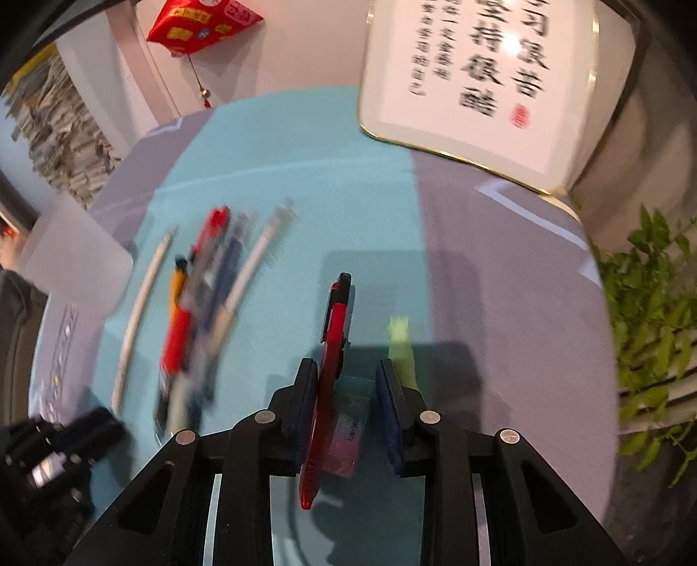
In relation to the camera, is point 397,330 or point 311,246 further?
point 311,246

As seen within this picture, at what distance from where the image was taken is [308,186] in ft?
0.626

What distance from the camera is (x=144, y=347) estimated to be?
148mm

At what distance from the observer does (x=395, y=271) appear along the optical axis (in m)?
0.156

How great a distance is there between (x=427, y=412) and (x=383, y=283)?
87mm

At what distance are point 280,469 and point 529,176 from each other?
252 millimetres

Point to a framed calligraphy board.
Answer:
(488, 77)

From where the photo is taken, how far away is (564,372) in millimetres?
120

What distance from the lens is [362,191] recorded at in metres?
0.184

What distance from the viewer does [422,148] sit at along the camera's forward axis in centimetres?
19.7

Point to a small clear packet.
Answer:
(349, 419)

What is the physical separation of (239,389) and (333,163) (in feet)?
0.589

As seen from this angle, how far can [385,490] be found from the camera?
0.352 feet

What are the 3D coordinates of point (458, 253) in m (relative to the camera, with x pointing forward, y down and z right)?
(0.158, -0.028, 0.070)

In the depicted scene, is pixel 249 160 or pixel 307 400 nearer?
pixel 307 400

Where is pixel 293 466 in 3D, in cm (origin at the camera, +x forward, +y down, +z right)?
(6.8, 5.0, -1.6)

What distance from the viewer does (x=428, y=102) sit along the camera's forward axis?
0.169 meters

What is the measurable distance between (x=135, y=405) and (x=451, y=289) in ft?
0.727

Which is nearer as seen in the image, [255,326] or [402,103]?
[255,326]

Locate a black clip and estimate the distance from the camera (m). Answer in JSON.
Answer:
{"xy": [329, 370], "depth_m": 0.120}
